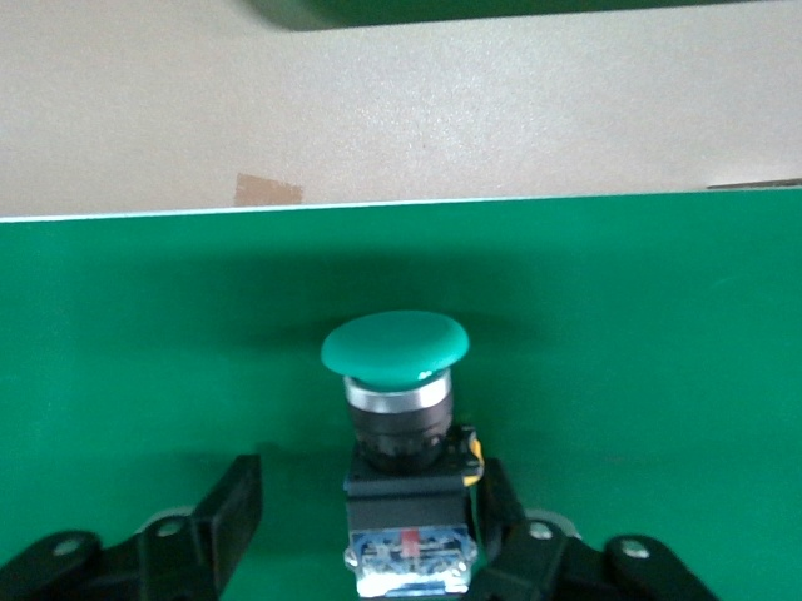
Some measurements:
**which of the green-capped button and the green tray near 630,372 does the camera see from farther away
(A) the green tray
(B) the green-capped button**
(A)

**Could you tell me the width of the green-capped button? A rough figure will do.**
0.04 m

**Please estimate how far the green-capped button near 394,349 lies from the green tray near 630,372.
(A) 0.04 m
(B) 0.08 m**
(B)

